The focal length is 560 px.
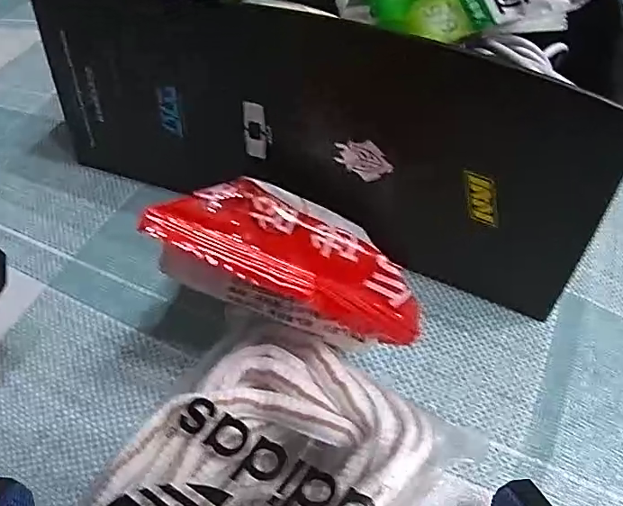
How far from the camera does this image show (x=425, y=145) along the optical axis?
134mm

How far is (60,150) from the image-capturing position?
0.208 m

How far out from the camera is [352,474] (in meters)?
0.097

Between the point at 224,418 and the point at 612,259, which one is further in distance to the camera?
the point at 612,259

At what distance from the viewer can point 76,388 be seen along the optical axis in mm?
136

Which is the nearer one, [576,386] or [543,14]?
[543,14]

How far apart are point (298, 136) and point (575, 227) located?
77 mm

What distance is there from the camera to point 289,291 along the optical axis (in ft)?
0.345

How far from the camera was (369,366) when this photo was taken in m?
0.144

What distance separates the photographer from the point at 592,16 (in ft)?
0.586

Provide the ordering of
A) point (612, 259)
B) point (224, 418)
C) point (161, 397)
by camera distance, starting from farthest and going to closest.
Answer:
point (612, 259) > point (161, 397) > point (224, 418)

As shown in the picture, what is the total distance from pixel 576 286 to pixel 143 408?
0.138 meters

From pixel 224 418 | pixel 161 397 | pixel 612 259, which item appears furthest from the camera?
pixel 612 259

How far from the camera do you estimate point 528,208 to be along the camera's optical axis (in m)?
0.133

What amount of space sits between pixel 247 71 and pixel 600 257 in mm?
132

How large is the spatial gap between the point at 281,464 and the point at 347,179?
0.270 feet

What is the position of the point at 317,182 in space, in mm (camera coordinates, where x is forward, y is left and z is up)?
(158, -2, 20)

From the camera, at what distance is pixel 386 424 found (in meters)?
0.104

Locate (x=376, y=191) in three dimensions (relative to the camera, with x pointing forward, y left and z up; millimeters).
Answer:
(151, -18, 17)

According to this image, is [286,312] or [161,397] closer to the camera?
[286,312]

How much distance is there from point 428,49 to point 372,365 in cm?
8.1

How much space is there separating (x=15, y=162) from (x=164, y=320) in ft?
0.364

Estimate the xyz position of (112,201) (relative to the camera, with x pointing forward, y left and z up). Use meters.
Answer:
(0.186, 0.069, 0.020)
